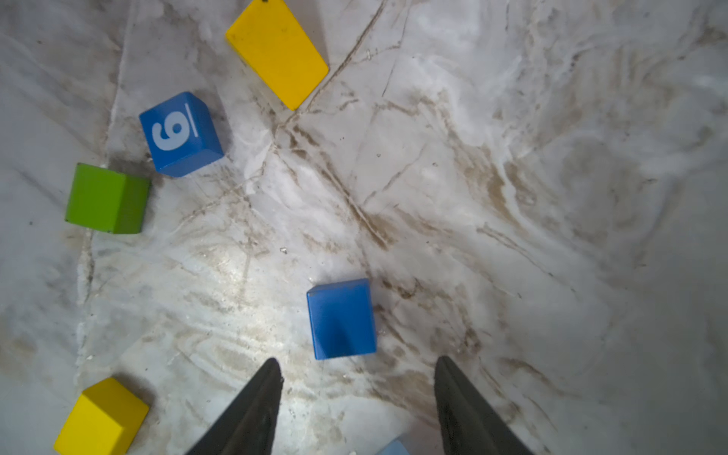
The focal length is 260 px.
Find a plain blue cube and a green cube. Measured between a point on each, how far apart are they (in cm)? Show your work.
Plain blue cube: at (340, 319), depth: about 11.8 cm
Green cube: at (106, 198), depth: about 13.0 cm
Difference in the image plane: about 13.2 cm
Depth difference = 13.0 - 11.8 = 1.2 cm
Straight-line distance = sqrt(difference in the image plane^2 + depth difference^2) = sqrt(13.2^2 + 1.2^2) = 13.3 cm
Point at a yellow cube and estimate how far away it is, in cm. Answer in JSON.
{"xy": [101, 418], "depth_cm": 12.7}
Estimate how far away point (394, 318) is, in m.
0.131
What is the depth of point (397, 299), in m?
0.131
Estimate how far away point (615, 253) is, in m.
0.123
